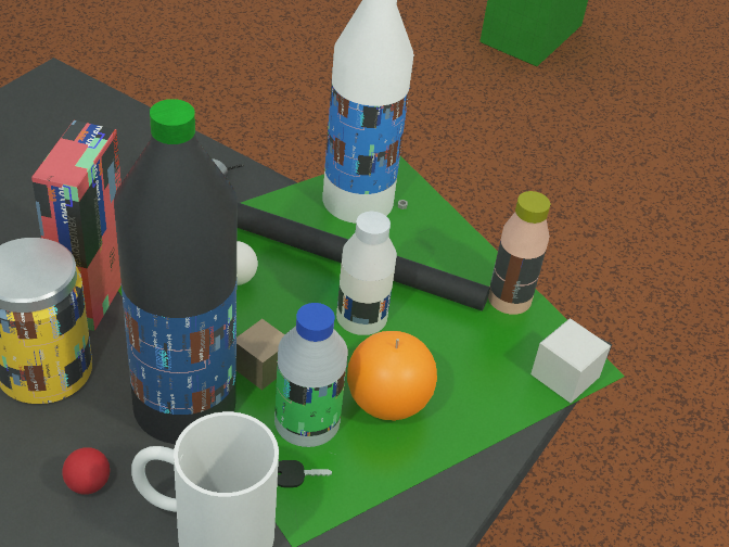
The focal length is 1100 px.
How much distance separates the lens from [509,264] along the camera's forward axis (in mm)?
1036

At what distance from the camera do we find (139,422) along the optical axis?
940 mm

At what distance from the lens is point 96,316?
39.71 inches

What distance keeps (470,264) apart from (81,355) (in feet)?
1.313

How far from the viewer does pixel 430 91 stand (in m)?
2.629

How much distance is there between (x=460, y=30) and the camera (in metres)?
2.837

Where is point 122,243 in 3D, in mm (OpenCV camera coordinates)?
(-175, -21, 799)

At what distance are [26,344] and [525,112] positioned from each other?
6.177ft

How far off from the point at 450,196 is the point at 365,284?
138.4cm

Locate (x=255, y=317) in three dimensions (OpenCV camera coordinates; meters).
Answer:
(-0.103, 0.042, 1.045)

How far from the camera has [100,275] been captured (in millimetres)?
996

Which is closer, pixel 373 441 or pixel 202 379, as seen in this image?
pixel 202 379

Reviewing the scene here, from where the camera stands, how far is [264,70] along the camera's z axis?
2.633 metres

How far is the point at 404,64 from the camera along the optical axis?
103.4cm

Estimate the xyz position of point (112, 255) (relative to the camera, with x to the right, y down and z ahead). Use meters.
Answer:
(-0.231, -0.016, 1.015)

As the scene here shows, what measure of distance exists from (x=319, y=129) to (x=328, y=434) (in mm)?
1612

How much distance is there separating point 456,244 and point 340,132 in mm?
171

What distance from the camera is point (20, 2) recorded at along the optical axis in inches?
108.15

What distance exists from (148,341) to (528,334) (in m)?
0.386
